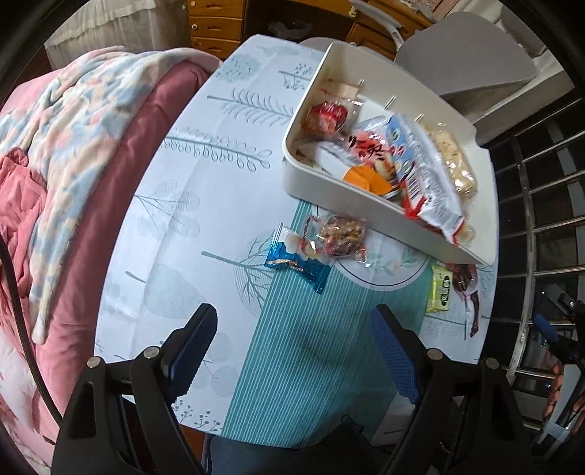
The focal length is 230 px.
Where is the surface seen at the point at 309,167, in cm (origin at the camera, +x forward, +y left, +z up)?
(18.3, -1.6, 6.8)

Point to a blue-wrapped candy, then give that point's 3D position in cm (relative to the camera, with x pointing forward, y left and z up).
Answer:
(298,265), at (23.6, -0.8, -1.8)

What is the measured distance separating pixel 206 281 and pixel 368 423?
0.314 metres

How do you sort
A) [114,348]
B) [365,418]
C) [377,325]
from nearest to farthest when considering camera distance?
[377,325], [114,348], [365,418]

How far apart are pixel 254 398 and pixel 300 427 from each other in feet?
0.266

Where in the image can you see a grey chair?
(475, 62)

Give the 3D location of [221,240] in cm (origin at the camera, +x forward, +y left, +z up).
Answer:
(24.8, 7.9, 0.9)

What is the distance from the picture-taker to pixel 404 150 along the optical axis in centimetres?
20.1

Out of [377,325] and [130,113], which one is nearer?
[377,325]

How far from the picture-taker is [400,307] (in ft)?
0.920

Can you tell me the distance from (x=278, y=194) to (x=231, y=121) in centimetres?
12.7

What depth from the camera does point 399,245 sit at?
0.955ft

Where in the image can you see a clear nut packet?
(342,232)

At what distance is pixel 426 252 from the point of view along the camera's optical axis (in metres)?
0.291

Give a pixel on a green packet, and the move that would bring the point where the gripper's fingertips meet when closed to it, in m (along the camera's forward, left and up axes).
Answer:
[441,291], offset (0.148, -0.224, -0.029)

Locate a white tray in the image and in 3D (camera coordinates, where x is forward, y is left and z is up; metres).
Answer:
(322, 194), at (0.226, -0.032, 0.055)

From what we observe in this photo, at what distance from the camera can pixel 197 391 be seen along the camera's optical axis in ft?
0.715

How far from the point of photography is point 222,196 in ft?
0.835

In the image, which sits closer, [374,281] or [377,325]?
[377,325]

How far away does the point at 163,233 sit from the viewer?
9.29 inches

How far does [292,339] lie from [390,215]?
6.93 inches

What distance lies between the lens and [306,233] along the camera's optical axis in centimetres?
24.5
